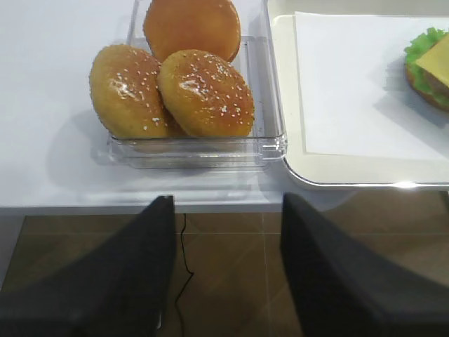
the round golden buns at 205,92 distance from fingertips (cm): 16.1
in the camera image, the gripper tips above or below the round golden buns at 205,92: below
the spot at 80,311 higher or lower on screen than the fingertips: lower
